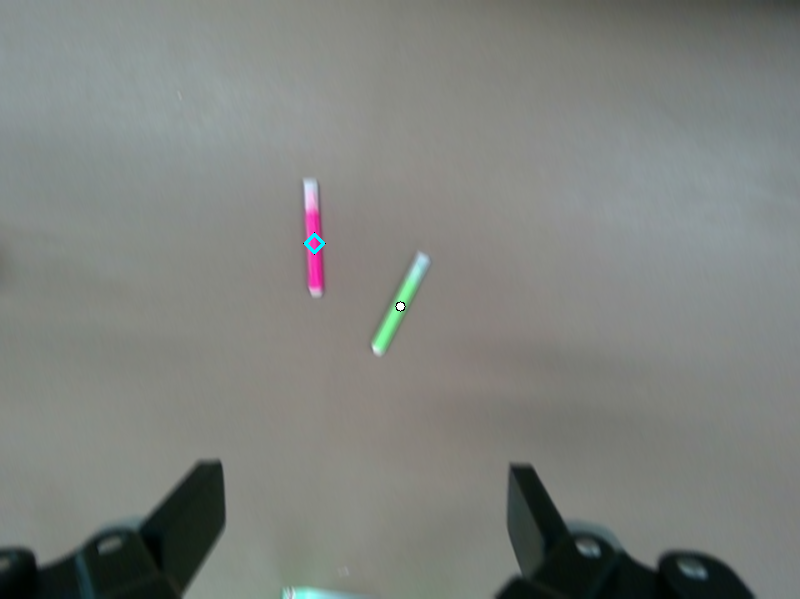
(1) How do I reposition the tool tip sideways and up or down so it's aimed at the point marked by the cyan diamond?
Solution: left by 89 mm; up by 80 mm
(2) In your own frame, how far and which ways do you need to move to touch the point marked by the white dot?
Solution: right by 12 mm; up by 5 mm; forward by 426 mm
